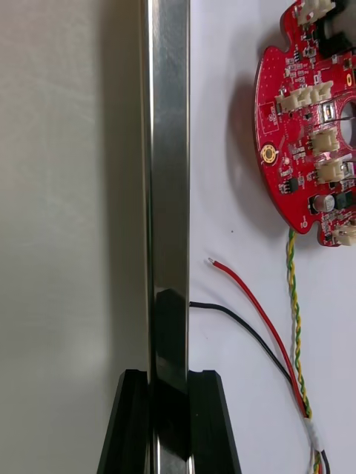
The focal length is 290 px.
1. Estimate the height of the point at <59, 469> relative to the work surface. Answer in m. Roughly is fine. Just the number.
0.00
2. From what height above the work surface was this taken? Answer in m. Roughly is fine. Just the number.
0.11
